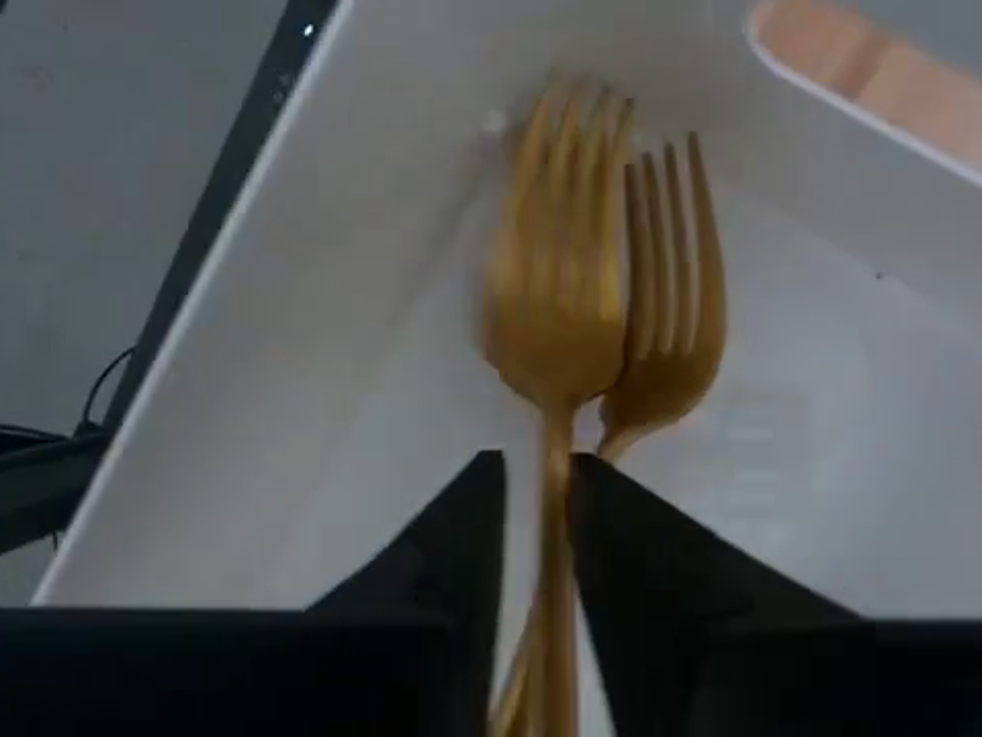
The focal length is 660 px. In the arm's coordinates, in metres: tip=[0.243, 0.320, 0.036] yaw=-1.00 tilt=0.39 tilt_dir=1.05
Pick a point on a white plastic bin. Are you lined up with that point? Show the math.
White plastic bin: at (903, 451)
Where the gripper would land: (568, 454)
Error right in the image ≈ 0.073 m
Error up in the image ≈ 0.002 m
Image right, in the arm's axes = (cos(yaw), sin(yaw)) = (cos(-1.00), sin(-1.00)) = (0.540, -0.841)
Image up, in the arm's axes = (-sin(yaw), cos(yaw)) = (0.841, 0.540)
Move = error right · image right + error up · image up = 0.073 · (0.540, -0.841) + 0.002 · (0.841, 0.540) = (0.041, -0.060) m
Goal = tip + move = (0.243, 0.320) + (0.041, -0.060) = (0.284, 0.260) m
Distance to move = √(0.041² + (-0.060)²) = 0.073 m
Lined up (within 0.02 m)? 0.073 ≥ 0.02, so no
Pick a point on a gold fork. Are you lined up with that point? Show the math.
Gold fork: at (553, 314)
Where the gripper would land: (568, 454)
Error right in the image ≈ 0.001 m
Error up in the image ≈ 0.029 m
Image right, in the arm's axes = (cos(yaw), sin(yaw)) = (cos(-1.00), sin(-1.00)) = (0.540, -0.841)
Image up, in the arm's axes = (-sin(yaw), cos(yaw)) = (0.841, 0.540)
Move = error right · image right + error up · image up = 0.001 · (0.540, -0.841) + 0.029 · (0.841, 0.540) = (0.025, 0.015) m
Goal = tip + move = (0.243, 0.320) + (0.025, 0.015) = (0.268, 0.335) m
Distance to move = √(0.025² + 0.015²) = 0.029 m
Lined up (within 0.02 m)? 0.029 ≥ 0.02, so no
